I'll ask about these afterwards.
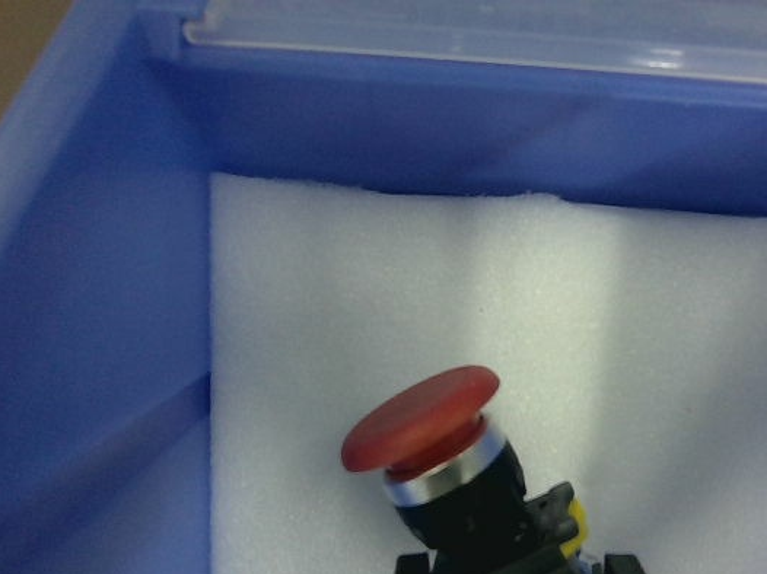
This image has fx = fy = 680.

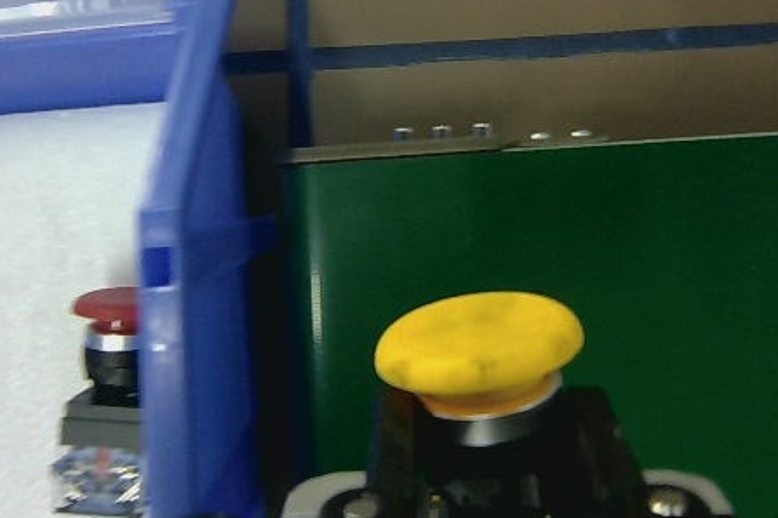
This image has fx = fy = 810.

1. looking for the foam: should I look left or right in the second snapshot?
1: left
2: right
1
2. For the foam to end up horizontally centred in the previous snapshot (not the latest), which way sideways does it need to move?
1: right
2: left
2
